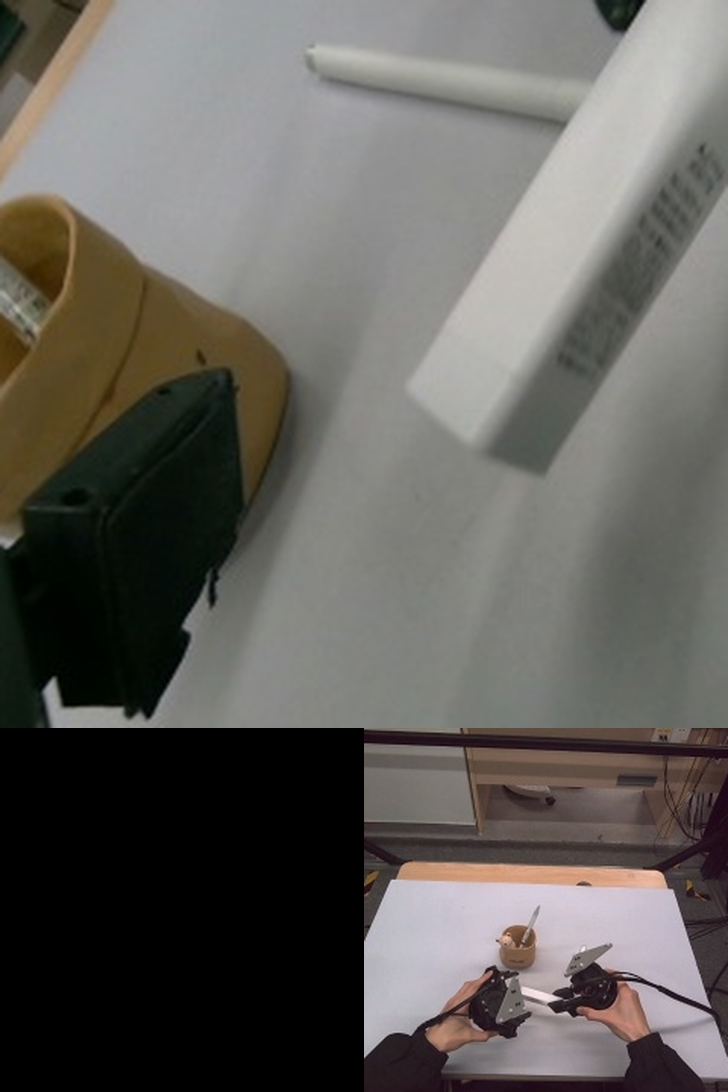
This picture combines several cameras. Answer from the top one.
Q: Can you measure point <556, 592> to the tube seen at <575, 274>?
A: Roughly 83 mm
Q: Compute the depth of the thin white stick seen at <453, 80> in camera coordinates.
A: Roughly 210 mm
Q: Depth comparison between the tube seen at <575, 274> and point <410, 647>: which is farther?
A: Point <410, 647>
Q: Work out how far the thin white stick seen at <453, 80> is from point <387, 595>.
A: Roughly 157 mm
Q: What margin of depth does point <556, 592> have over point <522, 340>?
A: Roughly 51 mm
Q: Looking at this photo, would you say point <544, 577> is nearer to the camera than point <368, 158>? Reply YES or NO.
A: YES
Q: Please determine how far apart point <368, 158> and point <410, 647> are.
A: Roughly 159 mm
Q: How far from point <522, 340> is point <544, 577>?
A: Roughly 76 mm
